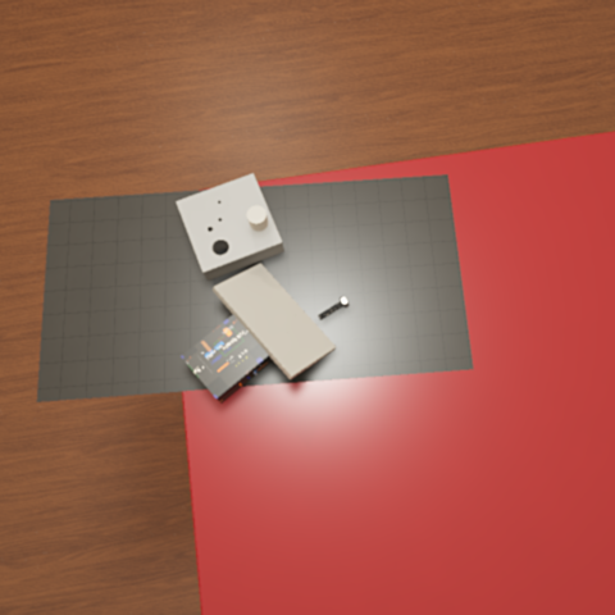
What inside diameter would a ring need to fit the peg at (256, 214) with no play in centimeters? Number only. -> 2.2
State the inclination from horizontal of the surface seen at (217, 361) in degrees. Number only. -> 0
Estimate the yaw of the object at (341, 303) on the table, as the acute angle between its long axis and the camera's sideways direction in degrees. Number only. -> 32
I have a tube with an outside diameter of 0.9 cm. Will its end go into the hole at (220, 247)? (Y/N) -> Y
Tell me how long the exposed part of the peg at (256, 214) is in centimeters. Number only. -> 2.2
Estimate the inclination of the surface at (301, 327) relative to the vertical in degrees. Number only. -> 62
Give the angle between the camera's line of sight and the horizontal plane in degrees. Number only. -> 72
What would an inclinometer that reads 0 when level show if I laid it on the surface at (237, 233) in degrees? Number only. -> 0
